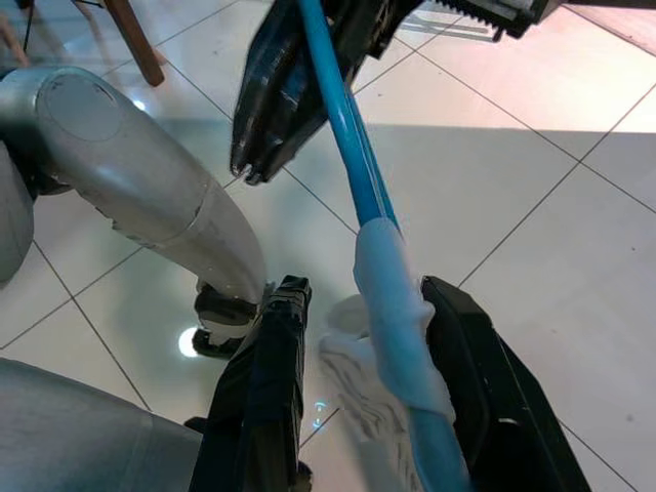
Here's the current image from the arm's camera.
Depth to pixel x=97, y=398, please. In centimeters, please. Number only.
28.7

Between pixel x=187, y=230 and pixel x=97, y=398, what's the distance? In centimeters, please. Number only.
14.6

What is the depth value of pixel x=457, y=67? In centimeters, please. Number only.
107.5

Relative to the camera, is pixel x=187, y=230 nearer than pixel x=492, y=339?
no

